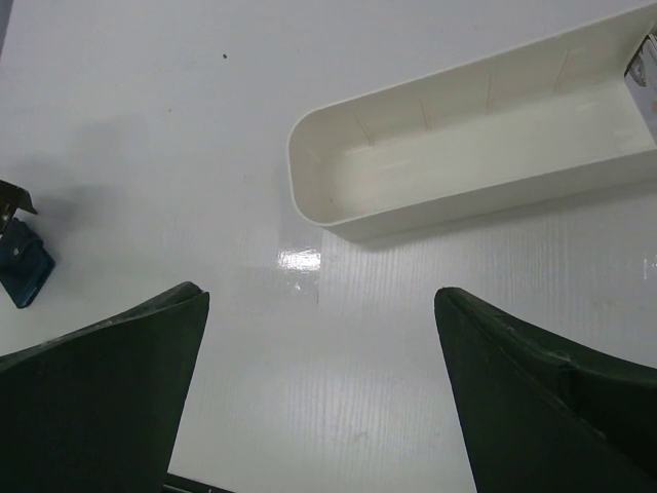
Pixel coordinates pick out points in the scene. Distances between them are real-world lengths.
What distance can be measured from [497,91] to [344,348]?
0.27 metres

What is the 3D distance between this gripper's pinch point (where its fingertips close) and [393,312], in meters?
0.23

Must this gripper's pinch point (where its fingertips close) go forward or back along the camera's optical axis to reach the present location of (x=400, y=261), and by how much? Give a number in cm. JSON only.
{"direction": "forward", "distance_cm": 22.3}

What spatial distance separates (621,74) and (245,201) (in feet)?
1.19

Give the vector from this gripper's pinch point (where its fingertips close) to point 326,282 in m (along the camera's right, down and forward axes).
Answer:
(0.002, 0.016, 0.239)

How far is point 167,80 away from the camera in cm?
49.5

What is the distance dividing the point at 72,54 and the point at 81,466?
0.66 m

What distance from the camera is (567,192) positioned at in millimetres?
327

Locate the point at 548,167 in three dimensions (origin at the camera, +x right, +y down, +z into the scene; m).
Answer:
(0.193, -0.069, 0.349)

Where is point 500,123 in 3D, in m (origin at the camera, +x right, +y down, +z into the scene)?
(0.159, -0.113, 0.366)

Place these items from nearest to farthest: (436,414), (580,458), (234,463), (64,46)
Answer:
(580,458)
(436,414)
(234,463)
(64,46)

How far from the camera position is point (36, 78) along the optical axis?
574mm

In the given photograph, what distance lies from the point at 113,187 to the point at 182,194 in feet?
0.34

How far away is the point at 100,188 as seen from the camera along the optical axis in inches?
19.46

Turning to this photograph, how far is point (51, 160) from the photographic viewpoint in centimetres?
53.3

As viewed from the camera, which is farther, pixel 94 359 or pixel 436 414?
pixel 436 414

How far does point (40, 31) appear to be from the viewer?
0.59m

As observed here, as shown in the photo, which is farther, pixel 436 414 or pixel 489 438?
pixel 436 414

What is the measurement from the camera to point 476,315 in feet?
0.36

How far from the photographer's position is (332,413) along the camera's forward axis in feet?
1.20

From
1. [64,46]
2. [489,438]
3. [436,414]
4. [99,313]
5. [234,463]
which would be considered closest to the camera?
[489,438]

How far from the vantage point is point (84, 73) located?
1.786 feet

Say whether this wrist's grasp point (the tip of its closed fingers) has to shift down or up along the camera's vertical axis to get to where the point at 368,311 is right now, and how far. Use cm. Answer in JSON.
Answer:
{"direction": "down", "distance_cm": 4.1}

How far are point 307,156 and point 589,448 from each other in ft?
1.06

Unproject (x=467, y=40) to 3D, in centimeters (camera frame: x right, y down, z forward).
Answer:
(13.8, -20.3, 39.1)

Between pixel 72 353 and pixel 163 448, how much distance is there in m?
0.05
